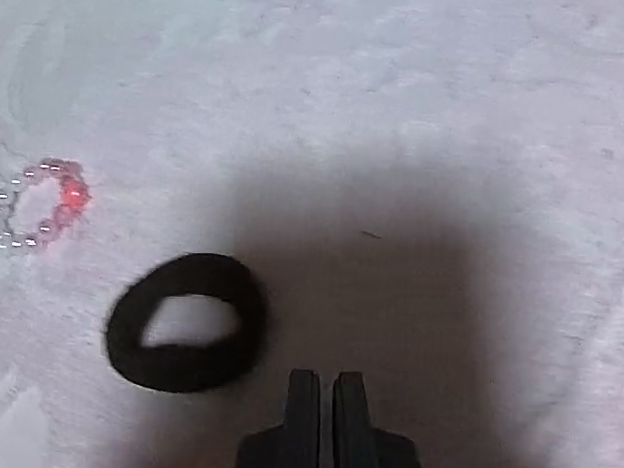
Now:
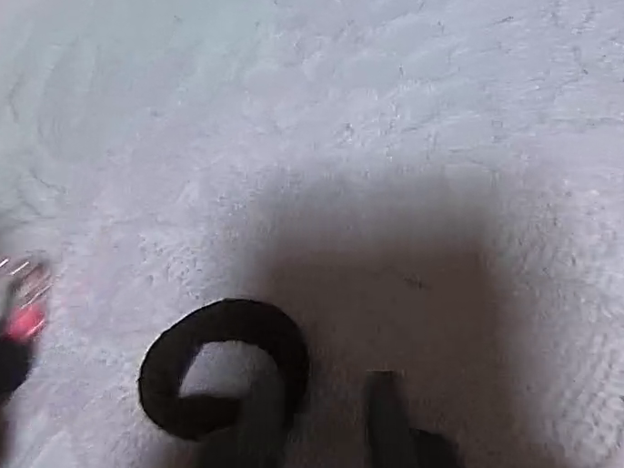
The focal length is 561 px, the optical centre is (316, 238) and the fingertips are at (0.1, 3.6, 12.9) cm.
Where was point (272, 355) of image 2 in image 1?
[234, 306]
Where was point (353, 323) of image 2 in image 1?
[312, 277]
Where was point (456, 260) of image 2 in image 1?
[410, 214]
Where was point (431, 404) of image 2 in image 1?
[388, 355]
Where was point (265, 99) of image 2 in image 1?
[228, 67]
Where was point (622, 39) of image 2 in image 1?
[575, 7]
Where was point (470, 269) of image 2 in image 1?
[424, 221]
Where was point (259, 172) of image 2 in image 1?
[222, 135]
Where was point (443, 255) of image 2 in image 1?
[398, 209]
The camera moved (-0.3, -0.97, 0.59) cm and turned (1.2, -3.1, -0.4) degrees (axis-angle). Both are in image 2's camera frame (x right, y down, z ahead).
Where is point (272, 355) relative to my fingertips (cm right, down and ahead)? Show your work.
Same point in image 1: (234, 306)
Lens distortion: small
Corrected for the turn = (234, 306) rotated by (-1.2, 3.1, 0.4) degrees = (264, 317)
Shift in y = 317 - 355 = -38 px
Pixels from centre = 317 - 238 = 79 px
Depth = (focal length * move down - pixels from centre * move ahead) / shift = (561 * (-0.97) - 79 * 0.59) / (-38) = (-544.17 - 46.61) / (-38) = -590.78 / (-38) = 15.5 cm
Right of the camera = (x - centre x) * depth / focal length = (272 - 316) * 15.5 / 561 = -1.2 cm
Down from the camera = (y - centre y) * depth / focal length = (355 - 238) * 15.5 / 561 = 3.2 cm
Offset = (right, down, depth) - fingertips = (-1.2, 3.2, 15.5) - (0.1, 3.6, 12.9) = (-1.3, -0.4, 2.6) cm
Would the fingertips close on that exact spot? no
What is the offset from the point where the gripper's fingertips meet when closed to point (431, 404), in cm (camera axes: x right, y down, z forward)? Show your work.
Same point in image 1: (388, 355)
Lens distortion: too large to triangulate
Estimated depth ≈ 12.6 cm
Right of the camera ≈ 2.7 cm
Down from the camera ≈ 3.9 cm
Offset = (right, down, depth) - fingertips = (2.7, 3.9, 12.6) - (0.1, 3.6, 12.9) = (2.6, 0.3, -0.3) cm
Would the fingertips close on that exact spot? maybe
